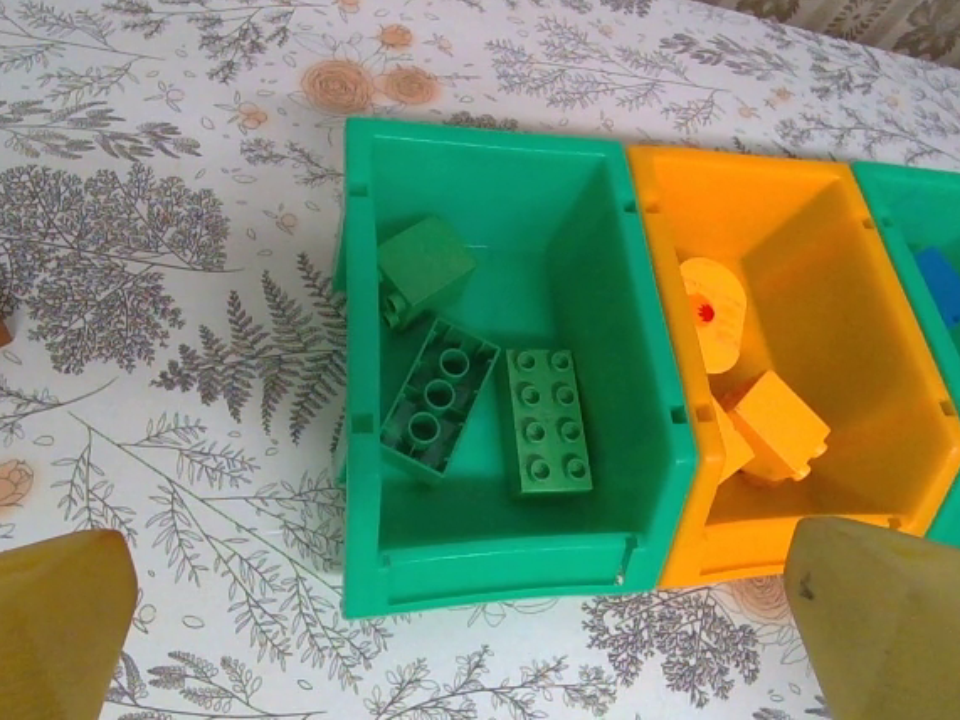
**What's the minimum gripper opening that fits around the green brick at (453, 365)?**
around 32 millimeters

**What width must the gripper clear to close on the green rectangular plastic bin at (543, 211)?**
around 119 millimeters

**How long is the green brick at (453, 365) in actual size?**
around 66 millimeters

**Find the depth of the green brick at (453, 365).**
around 289 millimeters

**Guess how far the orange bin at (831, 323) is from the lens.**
around 311 millimeters

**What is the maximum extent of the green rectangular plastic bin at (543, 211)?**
around 182 millimeters

